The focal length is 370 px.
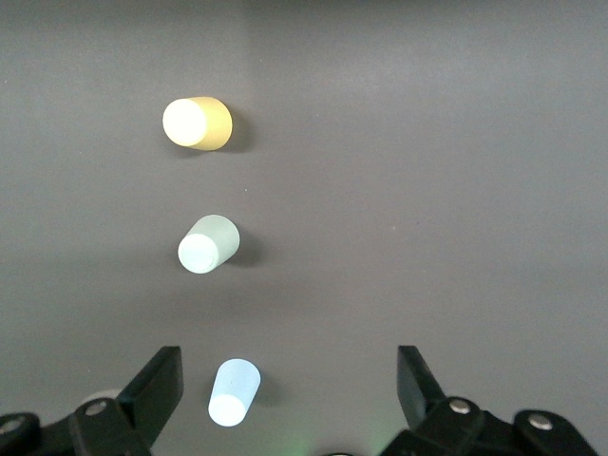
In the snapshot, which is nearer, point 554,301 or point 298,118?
point 298,118

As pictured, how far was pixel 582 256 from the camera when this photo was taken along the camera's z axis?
563 millimetres

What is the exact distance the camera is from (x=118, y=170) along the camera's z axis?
0.555 m

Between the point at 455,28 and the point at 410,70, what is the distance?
3.07 inches

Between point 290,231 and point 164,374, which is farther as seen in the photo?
point 290,231

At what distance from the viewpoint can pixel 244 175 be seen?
0.550 meters

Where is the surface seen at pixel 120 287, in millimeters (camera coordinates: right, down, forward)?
(-307, 96, 603)

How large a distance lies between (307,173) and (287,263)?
0.477 feet

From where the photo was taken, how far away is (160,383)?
0.429 feet

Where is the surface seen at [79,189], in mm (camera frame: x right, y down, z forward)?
(-351, -62, 564)

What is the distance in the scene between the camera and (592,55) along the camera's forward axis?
19.44 inches

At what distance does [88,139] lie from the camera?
0.544 meters

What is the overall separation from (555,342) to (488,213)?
256mm

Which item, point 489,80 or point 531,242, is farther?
point 531,242

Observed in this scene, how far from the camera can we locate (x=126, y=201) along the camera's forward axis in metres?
0.567

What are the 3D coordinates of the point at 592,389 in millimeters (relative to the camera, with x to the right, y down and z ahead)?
(486, 273, 620)

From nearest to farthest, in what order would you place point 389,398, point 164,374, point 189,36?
point 164,374 → point 189,36 → point 389,398

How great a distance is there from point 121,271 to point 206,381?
0.240m

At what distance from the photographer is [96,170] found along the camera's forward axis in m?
0.556

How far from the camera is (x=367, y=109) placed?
521 mm

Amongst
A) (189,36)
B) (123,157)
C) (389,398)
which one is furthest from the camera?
(389,398)

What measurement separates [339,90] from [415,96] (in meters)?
0.107

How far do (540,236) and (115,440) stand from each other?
0.620 m
